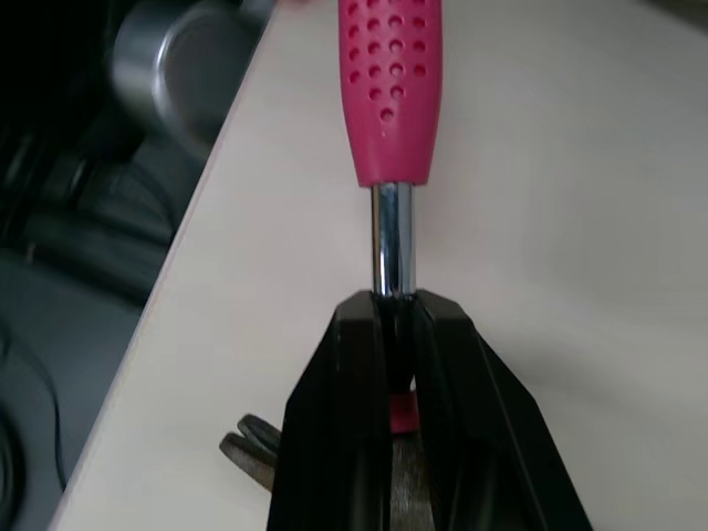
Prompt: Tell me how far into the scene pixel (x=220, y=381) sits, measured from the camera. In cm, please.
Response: It's about 14.5 centimetres away.

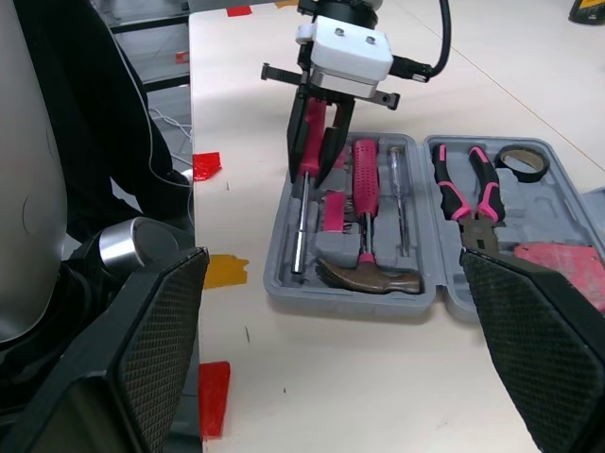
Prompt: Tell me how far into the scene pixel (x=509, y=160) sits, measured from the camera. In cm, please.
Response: It's about 34.4 centimetres away.

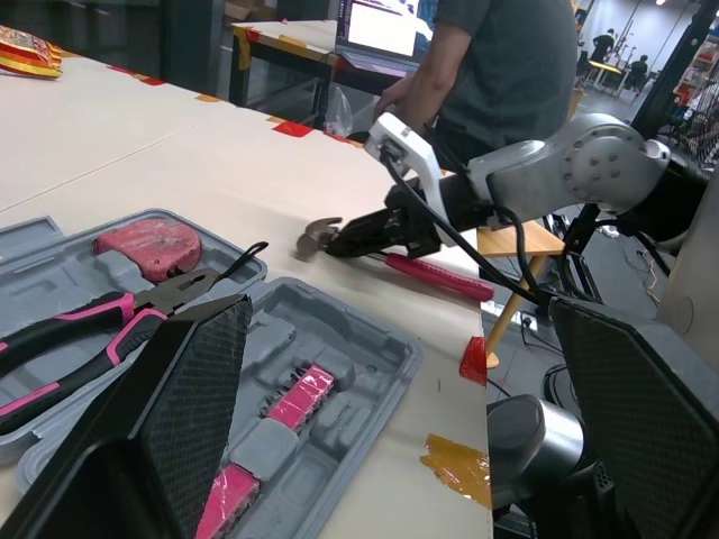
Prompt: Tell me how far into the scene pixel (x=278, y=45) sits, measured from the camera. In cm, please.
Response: It's about 130.1 centimetres away.

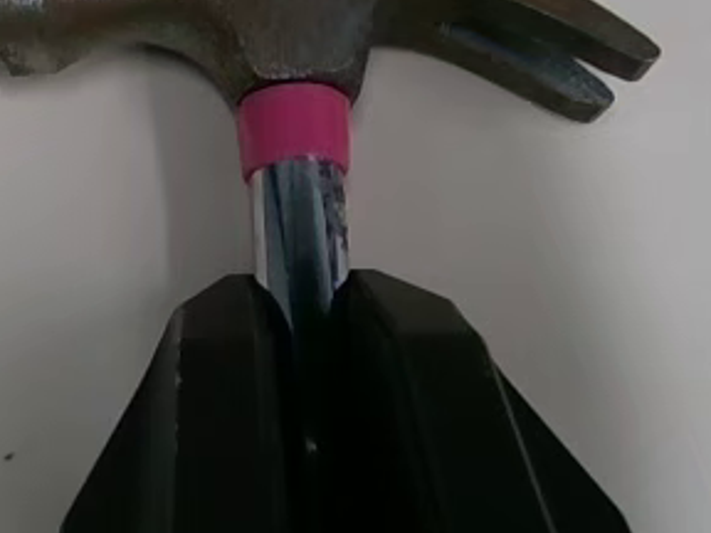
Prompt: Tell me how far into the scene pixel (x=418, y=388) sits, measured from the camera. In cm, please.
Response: It's about 7.3 centimetres away.

